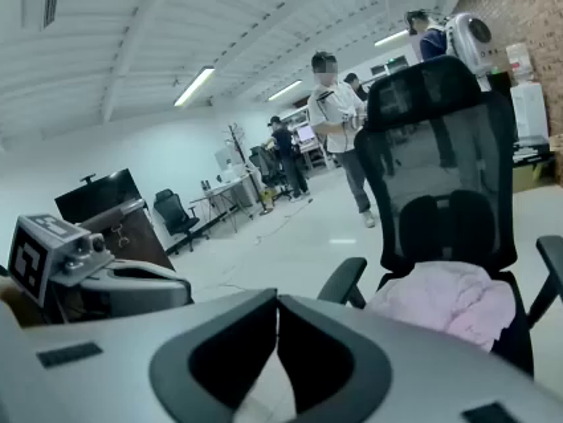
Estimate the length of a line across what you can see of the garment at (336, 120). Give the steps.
Real size: about 57.1 cm
Edge pixels: (333, 85), (340, 151)
Size in pixels = sqrt((340 - 333)^2 + (151 - 85)^2) = 66 px
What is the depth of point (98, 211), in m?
2.374
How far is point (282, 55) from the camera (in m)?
4.093
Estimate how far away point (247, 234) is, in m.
3.065
